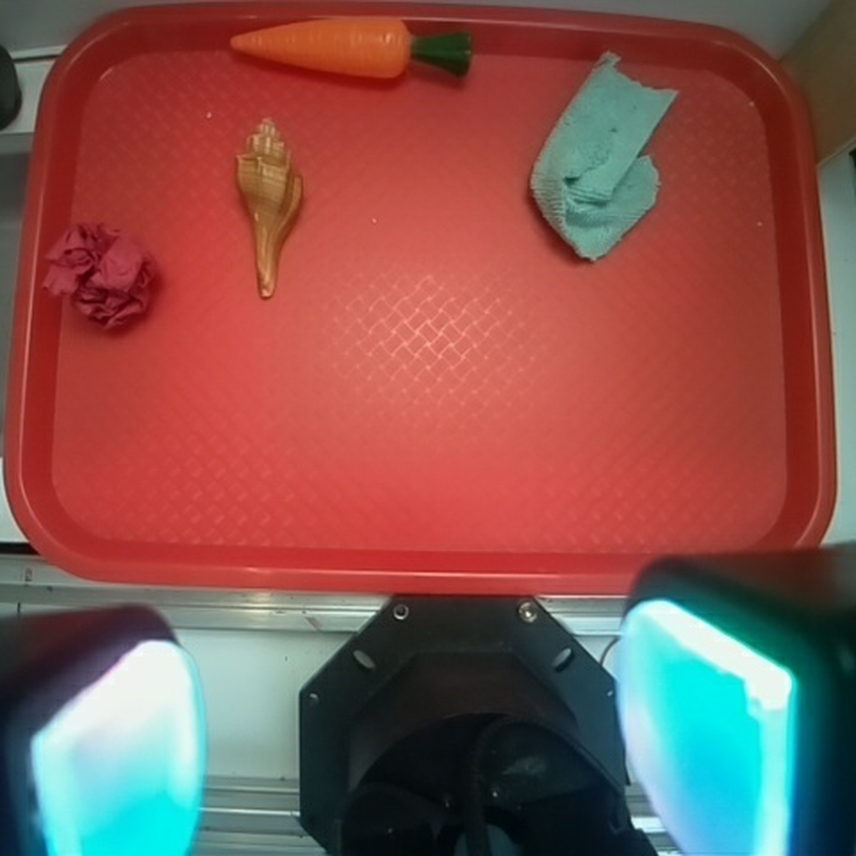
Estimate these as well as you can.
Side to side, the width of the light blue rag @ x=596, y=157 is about 0.062 metres.
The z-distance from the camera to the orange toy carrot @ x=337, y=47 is 0.288 metres.
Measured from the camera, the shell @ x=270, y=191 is 0.274 metres away.
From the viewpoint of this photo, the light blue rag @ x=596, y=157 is 0.283 metres away.
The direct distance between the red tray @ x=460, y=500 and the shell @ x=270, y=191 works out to 0.173 metres.
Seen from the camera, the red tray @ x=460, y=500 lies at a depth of 0.290 metres.
